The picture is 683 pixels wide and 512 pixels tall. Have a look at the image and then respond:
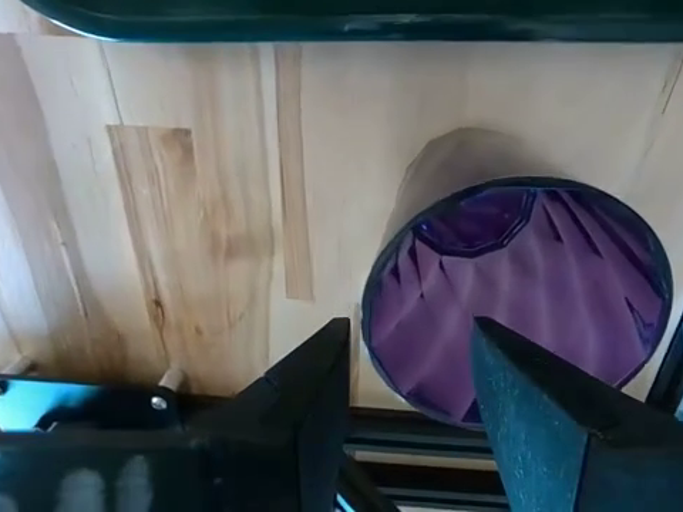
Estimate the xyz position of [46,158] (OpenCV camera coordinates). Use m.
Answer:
(-0.157, -0.052, 0.256)

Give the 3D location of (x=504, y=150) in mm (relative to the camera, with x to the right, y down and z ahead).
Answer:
(80, -52, 222)

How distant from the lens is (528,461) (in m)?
0.075

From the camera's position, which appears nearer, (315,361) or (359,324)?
(315,361)

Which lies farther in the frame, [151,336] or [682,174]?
[151,336]

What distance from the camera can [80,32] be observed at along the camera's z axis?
0.204m

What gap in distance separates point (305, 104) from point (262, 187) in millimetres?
50

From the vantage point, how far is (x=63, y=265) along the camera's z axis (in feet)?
0.942

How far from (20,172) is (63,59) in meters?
0.072

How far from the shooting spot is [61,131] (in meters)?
0.248

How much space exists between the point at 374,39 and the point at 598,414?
0.172 meters

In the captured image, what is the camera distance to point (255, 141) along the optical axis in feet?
0.775

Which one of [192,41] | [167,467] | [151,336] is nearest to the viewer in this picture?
[167,467]

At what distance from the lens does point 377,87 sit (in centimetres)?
21.6

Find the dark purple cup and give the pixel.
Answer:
(514, 297)

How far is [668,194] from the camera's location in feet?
0.727

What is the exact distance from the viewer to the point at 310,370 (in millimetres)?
77

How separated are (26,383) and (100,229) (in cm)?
11.8
